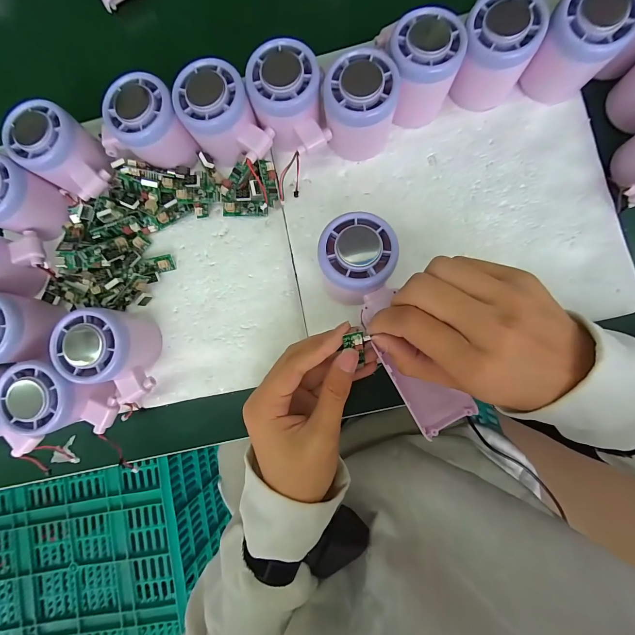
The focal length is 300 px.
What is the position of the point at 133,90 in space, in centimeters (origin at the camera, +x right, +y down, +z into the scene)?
(-14.0, -17.3, 23.2)

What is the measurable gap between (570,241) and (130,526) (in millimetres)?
840

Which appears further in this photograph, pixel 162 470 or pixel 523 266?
pixel 162 470

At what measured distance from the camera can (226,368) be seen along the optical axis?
267mm

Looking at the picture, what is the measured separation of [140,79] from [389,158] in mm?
208

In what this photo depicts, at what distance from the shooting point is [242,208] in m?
0.271

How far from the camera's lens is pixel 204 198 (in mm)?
265

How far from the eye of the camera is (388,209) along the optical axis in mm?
263

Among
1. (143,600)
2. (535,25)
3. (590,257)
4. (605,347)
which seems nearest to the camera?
(605,347)

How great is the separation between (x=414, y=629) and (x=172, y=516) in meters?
0.587

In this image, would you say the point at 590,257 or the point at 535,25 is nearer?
the point at 535,25

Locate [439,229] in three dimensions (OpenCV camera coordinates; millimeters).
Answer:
(104, -76, 262)

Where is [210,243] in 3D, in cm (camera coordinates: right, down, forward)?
(-9.8, -6.7, 27.8)

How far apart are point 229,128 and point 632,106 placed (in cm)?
32.3

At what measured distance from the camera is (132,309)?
0.282 meters

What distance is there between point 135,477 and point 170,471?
2.58 inches

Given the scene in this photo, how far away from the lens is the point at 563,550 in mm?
166

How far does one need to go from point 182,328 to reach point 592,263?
1.152 ft

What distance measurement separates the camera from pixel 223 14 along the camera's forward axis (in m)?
0.366

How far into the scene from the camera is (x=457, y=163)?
0.870 feet

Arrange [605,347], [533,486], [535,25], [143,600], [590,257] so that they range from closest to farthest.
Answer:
[605,347]
[535,25]
[590,257]
[533,486]
[143,600]

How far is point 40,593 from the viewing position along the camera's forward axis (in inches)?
24.32

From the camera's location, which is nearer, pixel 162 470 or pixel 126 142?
pixel 126 142
